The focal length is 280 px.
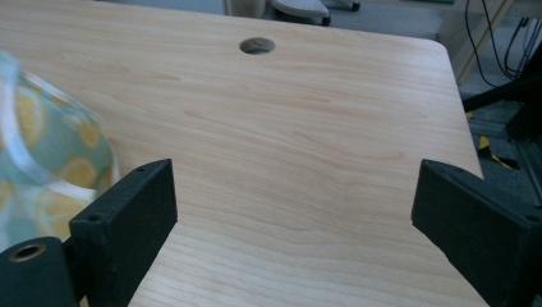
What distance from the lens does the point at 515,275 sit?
6.1 cm

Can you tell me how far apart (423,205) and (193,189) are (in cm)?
17.3

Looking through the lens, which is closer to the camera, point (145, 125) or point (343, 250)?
point (343, 250)

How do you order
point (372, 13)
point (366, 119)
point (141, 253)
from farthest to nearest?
1. point (372, 13)
2. point (366, 119)
3. point (141, 253)

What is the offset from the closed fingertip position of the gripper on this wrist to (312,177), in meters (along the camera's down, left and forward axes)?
(0.013, -0.026, 0.118)

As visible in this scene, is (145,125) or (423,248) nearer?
(423,248)

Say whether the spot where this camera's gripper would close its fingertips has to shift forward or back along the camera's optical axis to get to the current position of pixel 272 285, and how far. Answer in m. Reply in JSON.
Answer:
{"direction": "forward", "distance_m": 0.061}

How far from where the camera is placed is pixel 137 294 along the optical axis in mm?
170

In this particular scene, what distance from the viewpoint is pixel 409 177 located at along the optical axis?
23.1cm

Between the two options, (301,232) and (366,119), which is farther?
(366,119)

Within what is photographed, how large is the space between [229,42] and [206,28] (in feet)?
0.20

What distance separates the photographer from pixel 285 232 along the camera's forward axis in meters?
0.20

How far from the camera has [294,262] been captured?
0.18 m

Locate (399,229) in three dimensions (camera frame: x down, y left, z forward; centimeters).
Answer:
(5.5, -9.3, 19.9)

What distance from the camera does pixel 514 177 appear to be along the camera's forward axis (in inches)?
39.42

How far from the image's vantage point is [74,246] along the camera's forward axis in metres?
0.06

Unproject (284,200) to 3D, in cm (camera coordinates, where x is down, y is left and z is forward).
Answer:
(3.6, -1.1, 21.6)

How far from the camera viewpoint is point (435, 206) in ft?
0.28

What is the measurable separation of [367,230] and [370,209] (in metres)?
0.02

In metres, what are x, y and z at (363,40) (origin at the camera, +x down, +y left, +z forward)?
(-0.161, -0.133, 0.394)

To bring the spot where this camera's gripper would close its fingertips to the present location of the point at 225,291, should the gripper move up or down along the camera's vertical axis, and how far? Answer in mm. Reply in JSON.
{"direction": "down", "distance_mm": 79}

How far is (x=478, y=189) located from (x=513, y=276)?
21 millimetres

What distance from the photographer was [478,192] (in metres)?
0.07

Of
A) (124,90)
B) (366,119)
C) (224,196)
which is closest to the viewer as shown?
(224,196)

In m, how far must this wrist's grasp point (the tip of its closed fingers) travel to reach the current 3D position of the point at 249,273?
0.10

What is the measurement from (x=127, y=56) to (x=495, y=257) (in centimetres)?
41.4

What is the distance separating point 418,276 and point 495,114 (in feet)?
4.58
